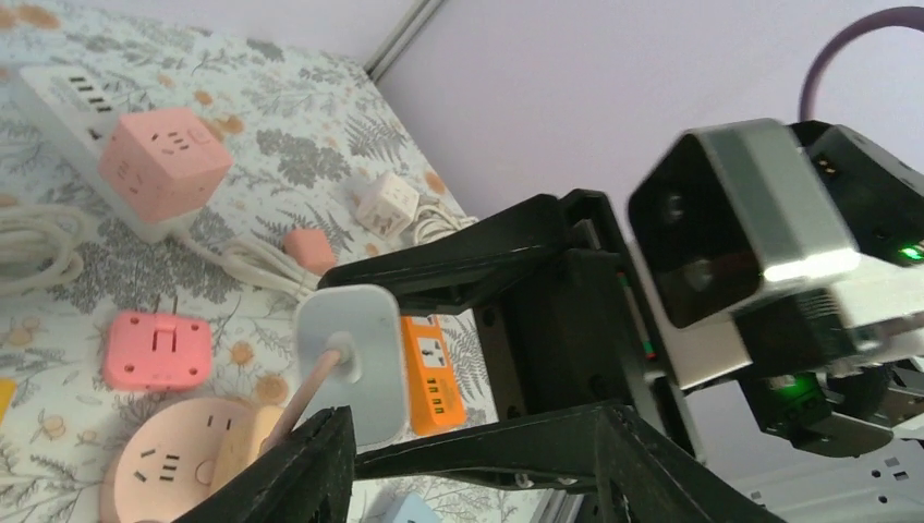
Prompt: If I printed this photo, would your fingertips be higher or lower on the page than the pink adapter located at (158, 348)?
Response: The fingertips are lower in the photo.

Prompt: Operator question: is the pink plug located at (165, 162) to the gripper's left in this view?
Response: yes

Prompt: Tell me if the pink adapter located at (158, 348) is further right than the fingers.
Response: no

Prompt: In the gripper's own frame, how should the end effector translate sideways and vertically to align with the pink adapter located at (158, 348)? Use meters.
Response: It's 0.224 meters left and 0.127 meters down.

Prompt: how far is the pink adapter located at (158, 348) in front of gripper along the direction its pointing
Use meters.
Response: Roughly 0.203 meters ahead of the tips.

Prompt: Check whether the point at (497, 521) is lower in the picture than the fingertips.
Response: Yes.

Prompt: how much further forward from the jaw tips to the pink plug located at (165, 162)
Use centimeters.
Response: Approximately 25.7 centimeters.

